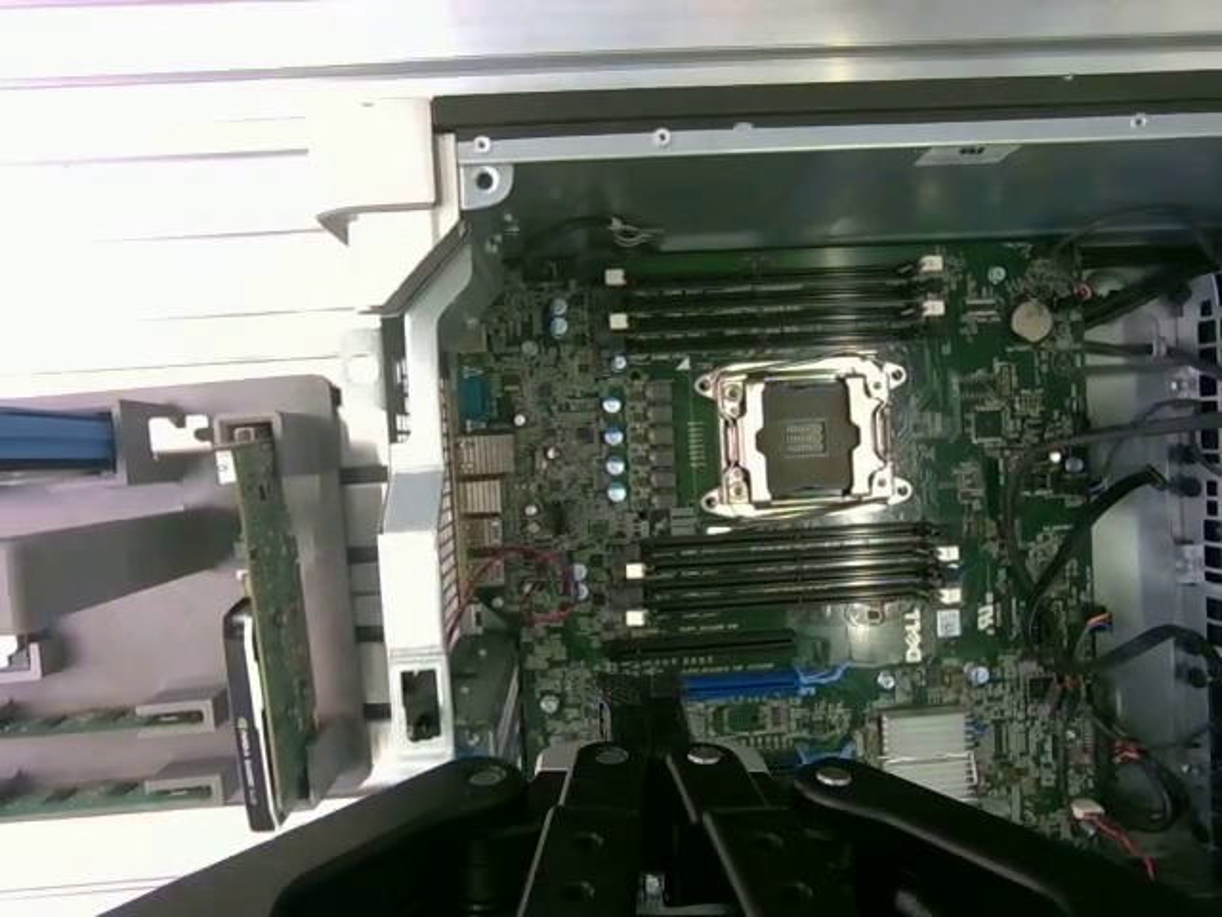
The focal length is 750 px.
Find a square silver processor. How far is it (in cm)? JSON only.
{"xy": [804, 425], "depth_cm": 36.0}
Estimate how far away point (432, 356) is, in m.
0.22
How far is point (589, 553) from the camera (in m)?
0.36
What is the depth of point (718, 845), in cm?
8.3
